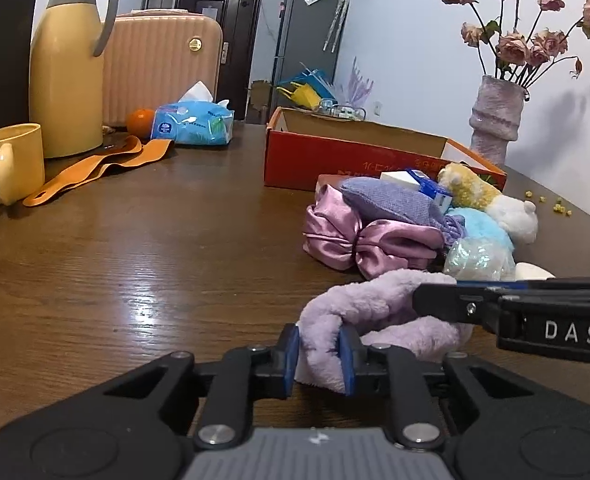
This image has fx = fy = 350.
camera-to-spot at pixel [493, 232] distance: 32.0cm
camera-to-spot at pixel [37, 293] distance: 20.0cm
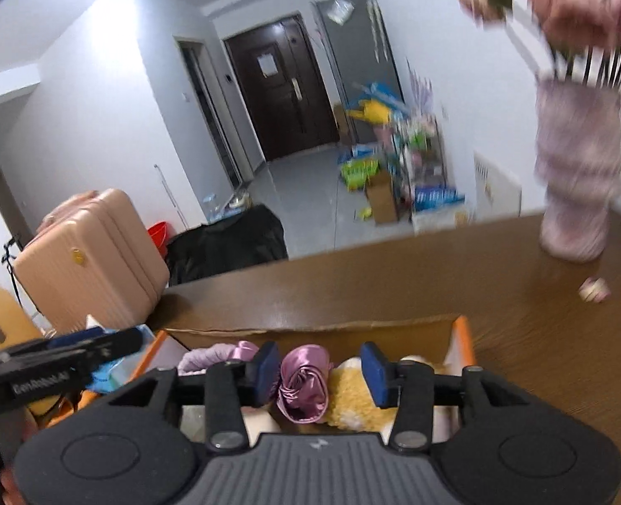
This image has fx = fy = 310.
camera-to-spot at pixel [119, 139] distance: 234.8cm
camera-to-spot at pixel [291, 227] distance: 249.6cm
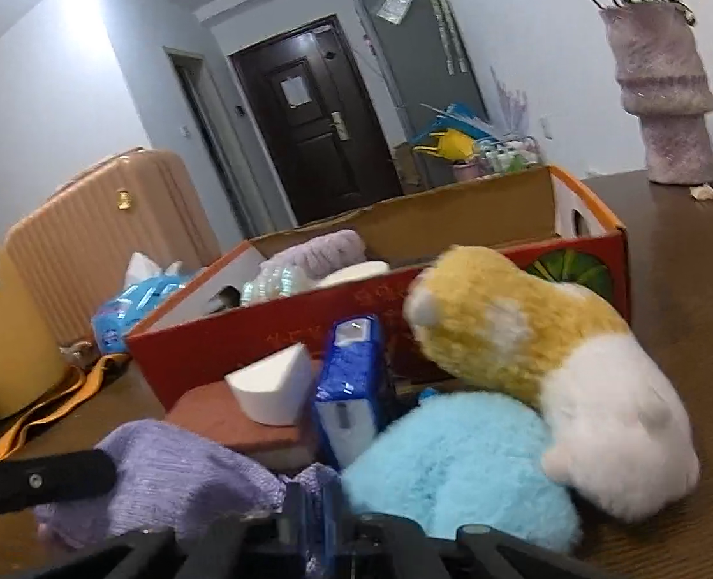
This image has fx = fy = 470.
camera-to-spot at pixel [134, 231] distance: 59.5cm
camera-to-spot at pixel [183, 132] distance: 317.4cm
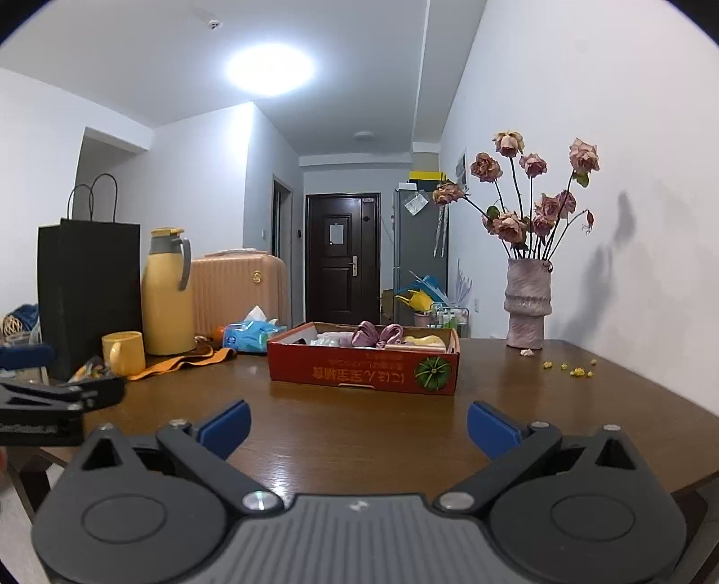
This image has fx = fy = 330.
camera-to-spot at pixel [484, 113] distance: 167.4cm
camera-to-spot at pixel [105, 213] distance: 303.4cm
